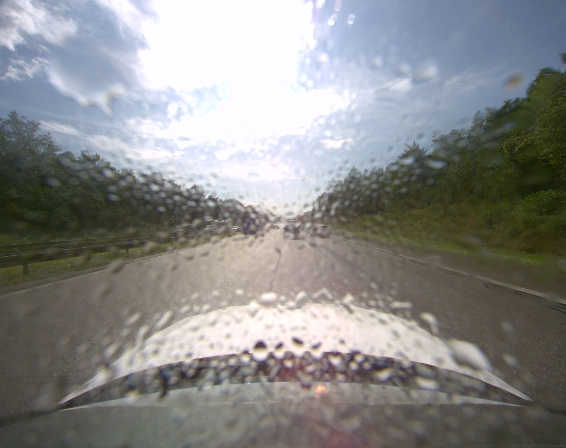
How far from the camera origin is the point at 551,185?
1308cm

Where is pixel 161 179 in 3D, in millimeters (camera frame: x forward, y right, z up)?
(62032, -36630, 12338)

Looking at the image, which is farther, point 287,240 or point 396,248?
point 287,240

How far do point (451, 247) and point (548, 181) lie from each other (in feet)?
22.2

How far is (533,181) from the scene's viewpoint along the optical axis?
47.5 feet

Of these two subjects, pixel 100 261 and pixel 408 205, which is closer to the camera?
pixel 100 261

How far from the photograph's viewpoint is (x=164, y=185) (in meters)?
68.2

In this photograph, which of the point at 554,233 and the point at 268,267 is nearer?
the point at 268,267

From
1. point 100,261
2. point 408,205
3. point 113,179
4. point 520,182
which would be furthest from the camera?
point 113,179

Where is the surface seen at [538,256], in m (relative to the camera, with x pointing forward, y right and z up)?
(9.31, 11.05, -1.48)

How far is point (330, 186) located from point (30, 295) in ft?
225

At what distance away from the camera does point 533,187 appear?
14.3 metres

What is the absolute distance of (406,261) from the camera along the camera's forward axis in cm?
835

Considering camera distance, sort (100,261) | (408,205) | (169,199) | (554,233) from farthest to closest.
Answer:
(169,199), (408,205), (554,233), (100,261)

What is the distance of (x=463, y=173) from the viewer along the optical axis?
2105cm

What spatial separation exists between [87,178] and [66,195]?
10.7 meters

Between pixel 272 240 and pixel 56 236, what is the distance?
32.2 meters

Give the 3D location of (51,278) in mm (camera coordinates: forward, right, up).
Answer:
(6410, -7136, -1654)

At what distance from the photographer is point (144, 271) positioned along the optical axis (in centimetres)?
697

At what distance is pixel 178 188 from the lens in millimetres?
70031

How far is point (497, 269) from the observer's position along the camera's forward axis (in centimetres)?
665

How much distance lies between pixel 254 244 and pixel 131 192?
5519 cm

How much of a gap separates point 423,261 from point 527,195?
513 inches
